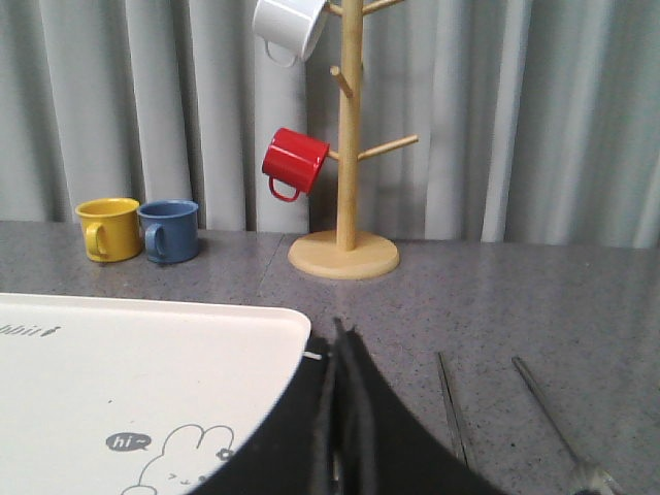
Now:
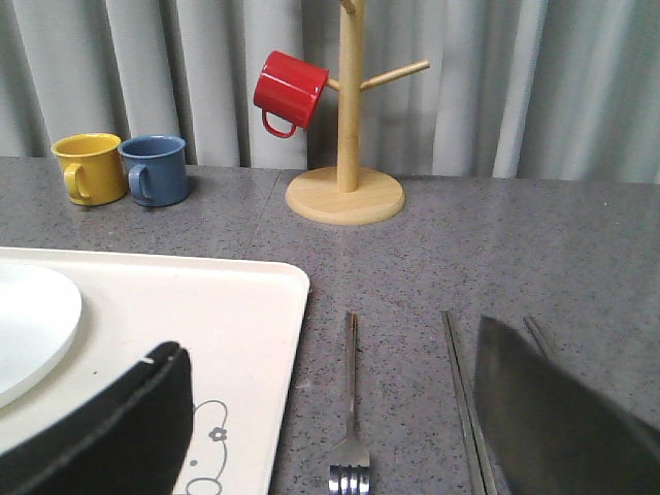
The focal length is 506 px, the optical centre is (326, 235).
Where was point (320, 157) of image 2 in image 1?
[320, 222]
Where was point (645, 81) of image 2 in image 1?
[614, 155]
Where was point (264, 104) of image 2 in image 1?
[271, 172]
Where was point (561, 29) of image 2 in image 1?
[535, 110]
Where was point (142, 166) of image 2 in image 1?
[158, 225]
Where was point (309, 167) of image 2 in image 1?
[310, 231]
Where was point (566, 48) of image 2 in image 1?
[541, 127]
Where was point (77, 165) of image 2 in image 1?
[98, 224]
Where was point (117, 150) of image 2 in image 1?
[135, 211]
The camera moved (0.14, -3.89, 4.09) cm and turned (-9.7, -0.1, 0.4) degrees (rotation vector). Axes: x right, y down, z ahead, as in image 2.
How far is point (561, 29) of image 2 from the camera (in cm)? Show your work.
Same point in image 1: (535, 110)
Lens distortion: small
Corrected for the turn = (535, 110) rotated by (9.7, 0.1, -0.4) degrees = (547, 12)
Parallax in y = 12 − 29 = -17 px
Pixels from centre = 12 − 235 = -223 px
Depth = (focal length × move down − pixels from centre × move ahead) / parallax = (506 × (-3.89) − (-223) × 4.09) / (-17) = (-1968.34 − (-912.07)) / (-17) = -1056.27 / (-17) = 62.1 cm
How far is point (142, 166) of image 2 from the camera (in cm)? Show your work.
Same point in image 1: (158, 225)
Lens distortion: small
Corrected for the turn = (158, 225) rotated by (9.7, 0.1, -0.4) degrees = (156, 139)
Parallax in y = 139 − 166 = -27 px
Pixels from centre = 139 − 235 = -96 px
Depth = (focal length × move down − pixels from centre × move ahead) / parallax = (506 × (-3.89) − (-96) × 4.09) / (-27) = (-1968.34 − (-392.64)) / (-27) = -1575.7 / (-27) = 58.4 cm
